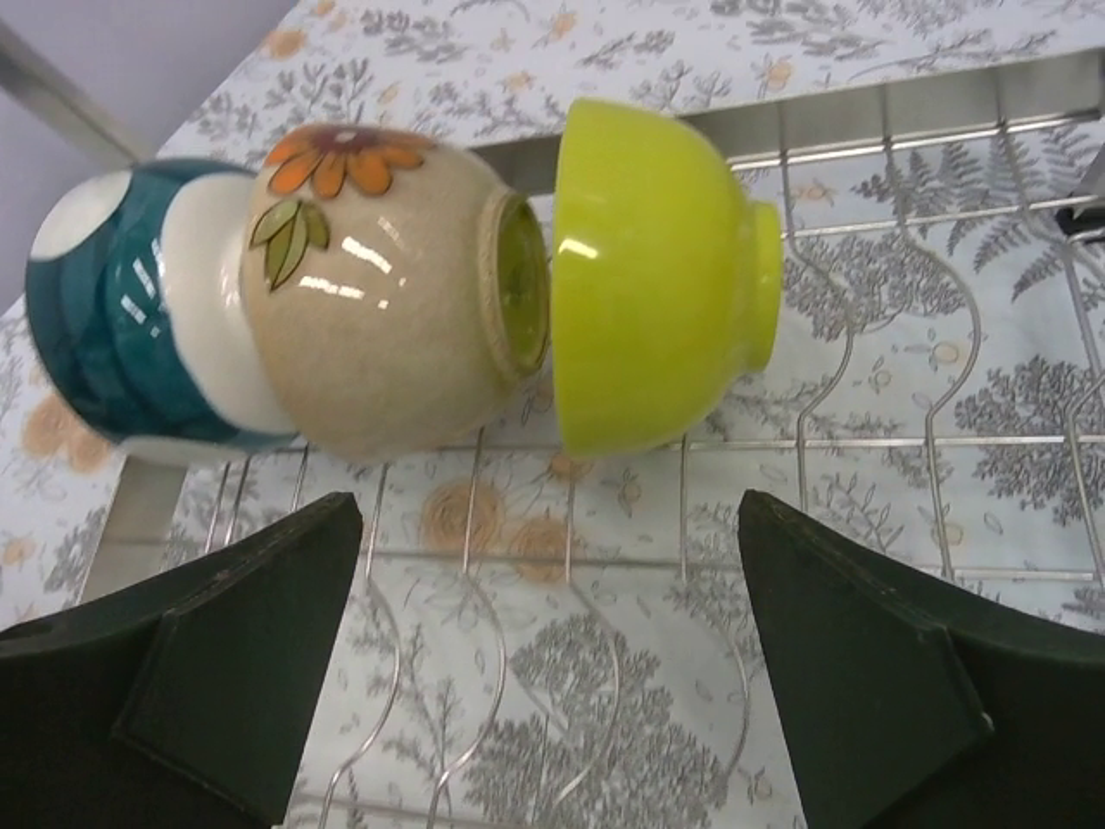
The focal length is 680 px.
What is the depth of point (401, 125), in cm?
41.2
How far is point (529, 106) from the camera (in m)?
0.384
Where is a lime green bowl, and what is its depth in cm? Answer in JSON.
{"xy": [665, 258], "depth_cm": 16.8}
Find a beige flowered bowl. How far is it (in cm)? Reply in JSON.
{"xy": [397, 268], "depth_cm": 18.3}
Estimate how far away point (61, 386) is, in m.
0.214
